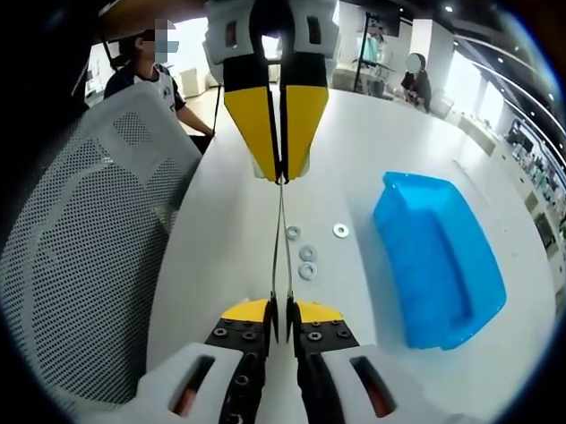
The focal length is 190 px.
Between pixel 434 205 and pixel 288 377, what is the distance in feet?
0.817

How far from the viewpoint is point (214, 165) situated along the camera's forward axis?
25.0 cm

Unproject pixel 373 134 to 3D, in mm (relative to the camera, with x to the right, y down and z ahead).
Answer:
(188, -164, 342)

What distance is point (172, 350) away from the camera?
100mm

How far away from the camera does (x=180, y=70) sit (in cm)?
246.2

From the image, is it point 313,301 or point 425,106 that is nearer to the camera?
point 313,301

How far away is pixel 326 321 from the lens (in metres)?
0.081

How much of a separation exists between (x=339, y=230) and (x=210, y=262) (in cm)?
12.7

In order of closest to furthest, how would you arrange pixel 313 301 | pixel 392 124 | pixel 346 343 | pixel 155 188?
pixel 346 343 → pixel 313 301 → pixel 155 188 → pixel 392 124

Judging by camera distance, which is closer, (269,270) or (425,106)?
(269,270)

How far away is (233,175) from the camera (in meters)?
0.234

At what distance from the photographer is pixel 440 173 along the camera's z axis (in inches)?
10.77

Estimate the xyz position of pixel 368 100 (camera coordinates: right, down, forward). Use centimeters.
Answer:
(31.5, -41.5, 56.1)

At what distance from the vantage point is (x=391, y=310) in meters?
0.127

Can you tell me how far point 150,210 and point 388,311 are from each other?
10.39 inches

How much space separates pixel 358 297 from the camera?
0.137 m

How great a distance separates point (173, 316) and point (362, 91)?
249.7 cm

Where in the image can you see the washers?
[308, 253]
